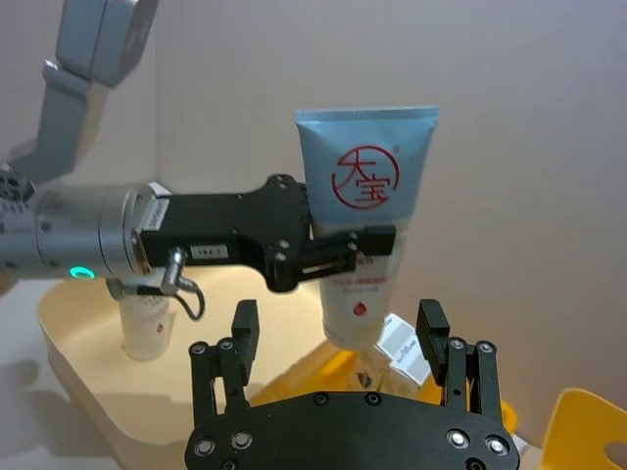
Kindly provide the distance between the surface at (569,309) and the surface at (102,224). Answer in cm.
Answer:
42.0
is the surface at (353,160) more distant from the lens than the surface at (135,424)
Answer:
nope
If you stretched a string from the surface at (135,424) straight to the surface at (28,230), how long would it be? Answer in cm.
Answer:
26.3
The surface at (102,224) nearer to the lens than the surface at (271,432)?
Answer:
nope
depth check: the surface at (30,194) vs the surface at (569,309), which is farther
Answer:
surface at (569,309)
What distance is the surface at (28,230) from the camera at? Answer in cm.
Answer:
20.8
How far is it from the surface at (353,160) over to the surface at (271,432)? Answer in cm.
Answer:
14.0
